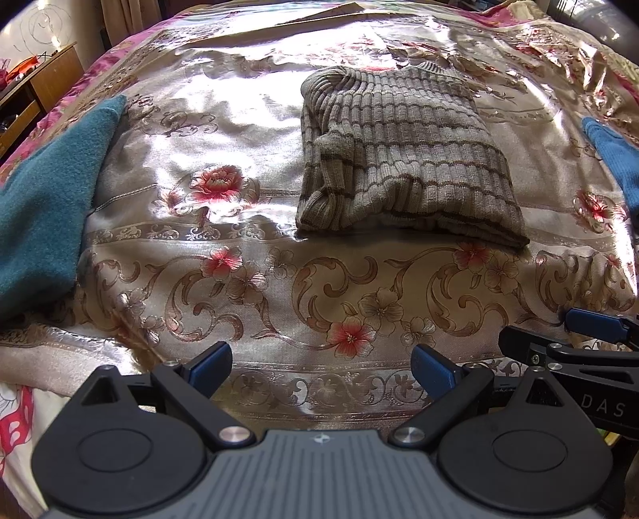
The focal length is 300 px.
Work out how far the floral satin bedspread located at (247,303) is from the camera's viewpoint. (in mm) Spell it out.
One hundred ninety-seven millimetres
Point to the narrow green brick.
No narrow green brick visible
